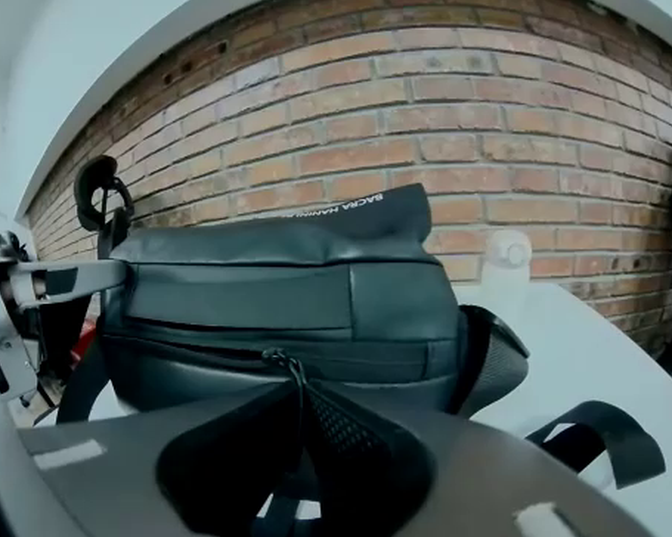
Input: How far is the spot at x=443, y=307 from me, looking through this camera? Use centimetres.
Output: 10.4
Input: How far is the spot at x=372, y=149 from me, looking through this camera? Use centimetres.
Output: 40.1
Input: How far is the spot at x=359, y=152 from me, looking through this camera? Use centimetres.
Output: 40.7
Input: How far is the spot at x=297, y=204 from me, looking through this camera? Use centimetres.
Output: 46.0
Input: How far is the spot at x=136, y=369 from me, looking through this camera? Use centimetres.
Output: 13.2
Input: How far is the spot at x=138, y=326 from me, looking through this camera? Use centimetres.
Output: 13.5
